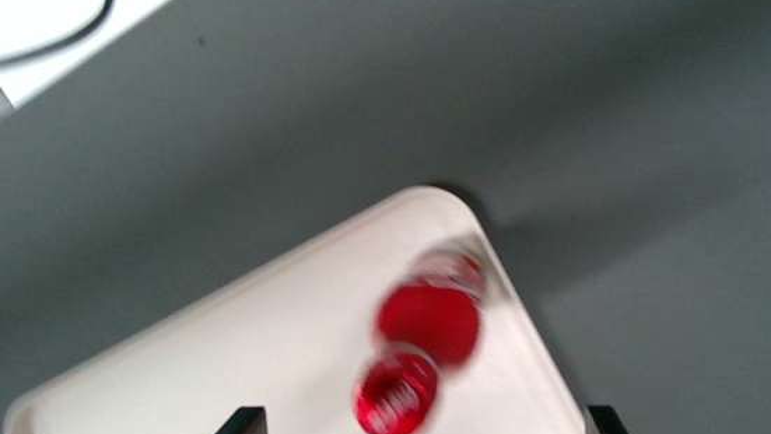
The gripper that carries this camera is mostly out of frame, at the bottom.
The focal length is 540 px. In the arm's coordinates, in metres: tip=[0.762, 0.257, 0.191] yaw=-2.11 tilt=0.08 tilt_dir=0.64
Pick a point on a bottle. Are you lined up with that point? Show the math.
Bottle: pixel (427, 328)
Where the gripper would land: (434, 372)
Gap right in the image ≈ -0.007 m
Gap up in the image ≈ 0.006 m
Image right, in the arm's axes = (cos(yaw), sin(yaw)) = (cos(-2.11), sin(-2.11)) = (-0.513, -0.858)
Image up, in the arm's axes = (-sin(yaw), cos(yaw)) = (0.858, -0.513)
Move = gap right × image right + gap up × image up = -0.007 × (-0.513, -0.858) + 0.006 × (0.858, -0.513) = (0.009, 0.003) m
Target = tip + move = (0.762, 0.257) + (0.009, 0.003) = (0.771, 0.260) m
Distance to move = √(0.009² + 0.003²) = 0.009 m
Lined up (within 0.02 m)? 0.009 < 0.02, so yes
